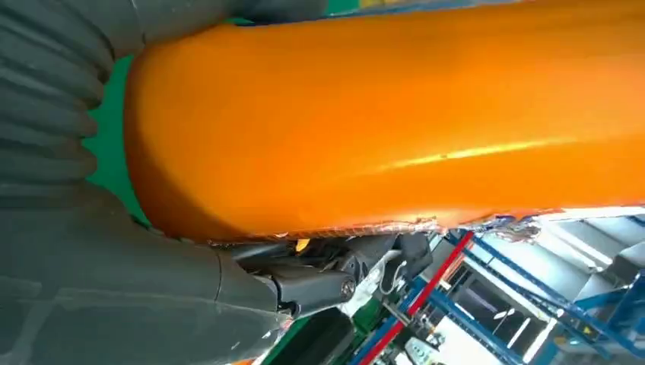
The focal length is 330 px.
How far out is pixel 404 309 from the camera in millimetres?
2358

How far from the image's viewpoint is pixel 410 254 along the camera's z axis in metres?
1.03

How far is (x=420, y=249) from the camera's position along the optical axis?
1032 millimetres

